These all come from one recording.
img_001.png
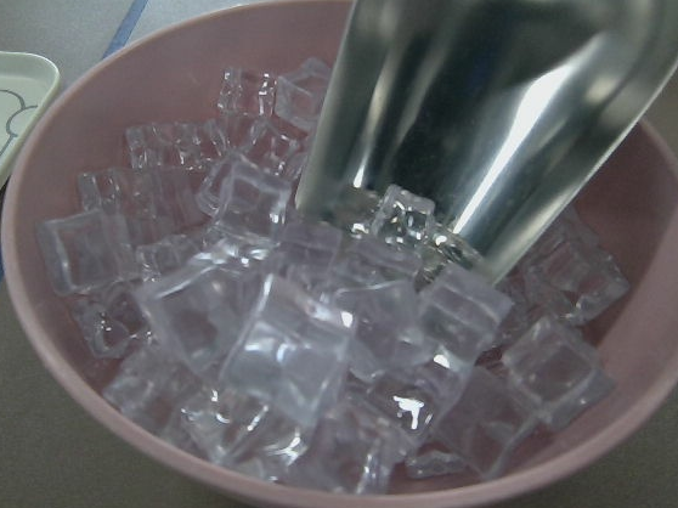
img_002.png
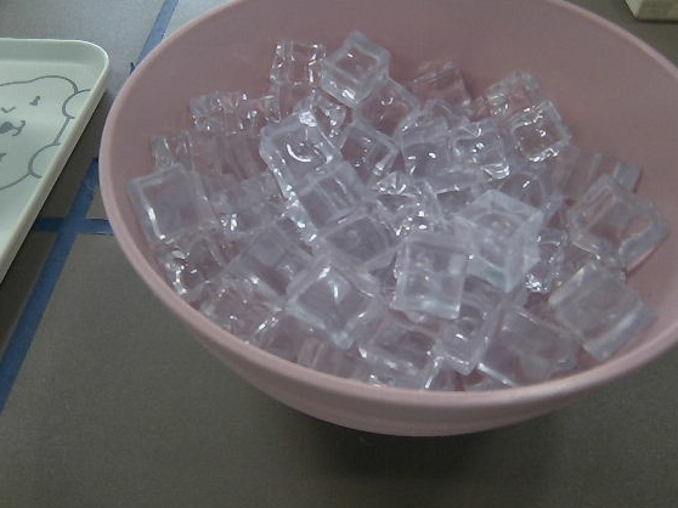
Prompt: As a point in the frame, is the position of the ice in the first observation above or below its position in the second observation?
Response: below

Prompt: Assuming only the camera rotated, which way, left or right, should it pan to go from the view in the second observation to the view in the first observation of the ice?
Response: left

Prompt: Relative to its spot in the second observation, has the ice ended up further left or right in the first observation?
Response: right

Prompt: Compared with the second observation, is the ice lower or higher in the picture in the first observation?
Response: lower

